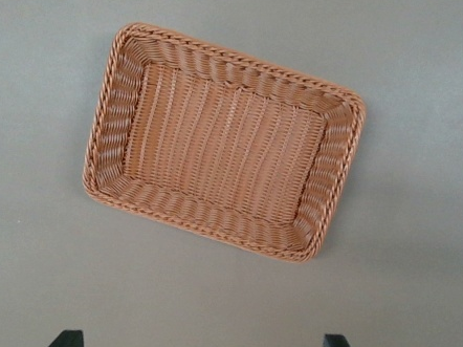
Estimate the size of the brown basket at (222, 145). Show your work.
Physical size ≈ 34.2 cm
Edges: (99, 104), (342, 183)
Size in the image = √((342 − 99)² + (183 − 104)²) = 256 px
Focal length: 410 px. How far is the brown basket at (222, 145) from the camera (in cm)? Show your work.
Depth = focal length × physical size ÷ size in the image = 410 × 34.2 ÷ 256 = 54.8 cm
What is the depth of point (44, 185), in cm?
62.9
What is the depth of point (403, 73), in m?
0.58
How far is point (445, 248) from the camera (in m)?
0.63
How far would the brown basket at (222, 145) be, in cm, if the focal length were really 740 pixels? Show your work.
Depth = focal length × physical size ÷ size in the image = 740 × 34.2 ÷ 256 = 98.9 cm
